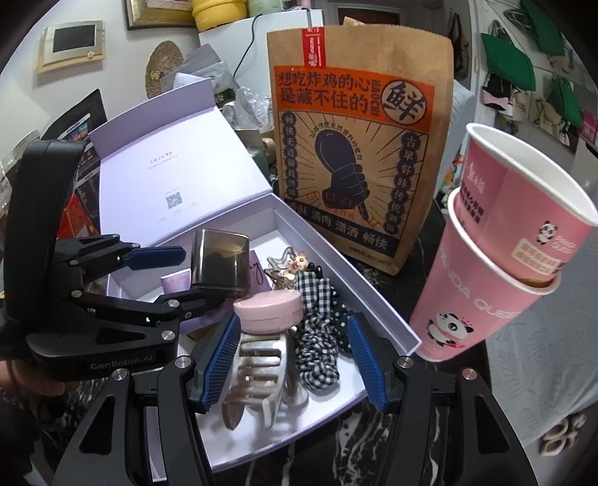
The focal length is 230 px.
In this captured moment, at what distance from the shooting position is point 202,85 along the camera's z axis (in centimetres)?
27.6

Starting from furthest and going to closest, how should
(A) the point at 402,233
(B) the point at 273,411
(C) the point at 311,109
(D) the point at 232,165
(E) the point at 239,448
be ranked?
(D) the point at 232,165 → (A) the point at 402,233 → (C) the point at 311,109 → (E) the point at 239,448 → (B) the point at 273,411

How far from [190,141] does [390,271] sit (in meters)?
0.32

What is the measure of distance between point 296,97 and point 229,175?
13.0 centimetres

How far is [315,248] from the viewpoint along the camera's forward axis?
0.22 m

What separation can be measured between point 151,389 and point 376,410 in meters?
0.16

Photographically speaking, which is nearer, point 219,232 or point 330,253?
point 219,232

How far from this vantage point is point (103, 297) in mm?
92

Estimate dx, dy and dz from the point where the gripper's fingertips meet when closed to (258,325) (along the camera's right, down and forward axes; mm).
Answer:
(-24, 8, 10)

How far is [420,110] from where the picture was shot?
118mm

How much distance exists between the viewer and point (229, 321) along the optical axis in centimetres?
10.6

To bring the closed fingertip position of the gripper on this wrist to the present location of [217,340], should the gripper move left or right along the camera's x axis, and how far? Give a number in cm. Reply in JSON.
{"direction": "left", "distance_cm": 3.4}

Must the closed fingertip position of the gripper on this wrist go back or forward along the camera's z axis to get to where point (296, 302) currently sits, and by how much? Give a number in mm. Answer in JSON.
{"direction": "forward", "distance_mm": 19}

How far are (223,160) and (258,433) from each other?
0.30 m

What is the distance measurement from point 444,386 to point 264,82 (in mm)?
1011

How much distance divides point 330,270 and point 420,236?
5.95 inches

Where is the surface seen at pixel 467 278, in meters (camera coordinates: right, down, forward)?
(0.086, 0.012, 0.091)

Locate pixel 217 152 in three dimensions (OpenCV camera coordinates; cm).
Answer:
(-10.3, -13.8, 27.4)

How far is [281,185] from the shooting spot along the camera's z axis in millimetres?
248

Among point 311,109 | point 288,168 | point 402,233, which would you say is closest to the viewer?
point 311,109

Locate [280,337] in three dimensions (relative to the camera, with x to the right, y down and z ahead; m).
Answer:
(-0.009, 0.053, 0.141)

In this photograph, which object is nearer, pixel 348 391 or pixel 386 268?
pixel 348 391

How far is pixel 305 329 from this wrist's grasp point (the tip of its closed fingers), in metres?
0.05

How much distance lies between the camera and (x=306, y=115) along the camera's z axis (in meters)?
0.18

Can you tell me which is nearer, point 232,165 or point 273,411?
point 273,411

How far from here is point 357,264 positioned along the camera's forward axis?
251 millimetres

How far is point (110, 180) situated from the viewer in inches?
9.58
